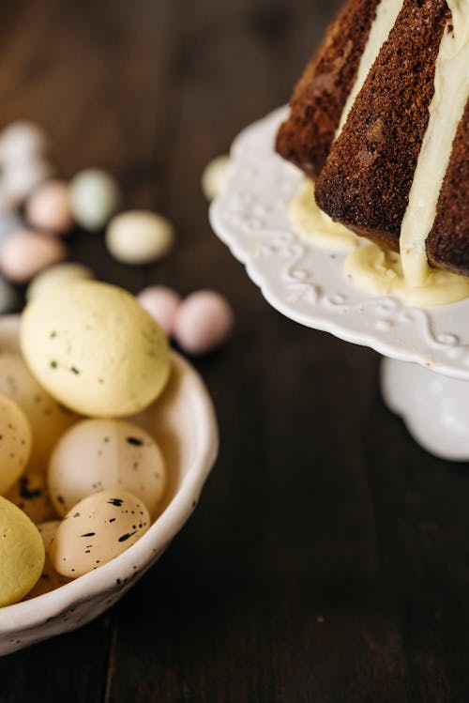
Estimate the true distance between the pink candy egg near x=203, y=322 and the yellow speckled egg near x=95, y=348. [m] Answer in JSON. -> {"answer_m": 0.083}
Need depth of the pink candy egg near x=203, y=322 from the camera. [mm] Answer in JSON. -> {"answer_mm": 417}
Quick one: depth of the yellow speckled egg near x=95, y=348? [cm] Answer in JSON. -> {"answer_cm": 34.0}
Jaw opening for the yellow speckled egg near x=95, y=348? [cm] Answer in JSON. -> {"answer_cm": 3.7}
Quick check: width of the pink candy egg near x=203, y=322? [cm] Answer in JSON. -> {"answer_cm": 2.3}
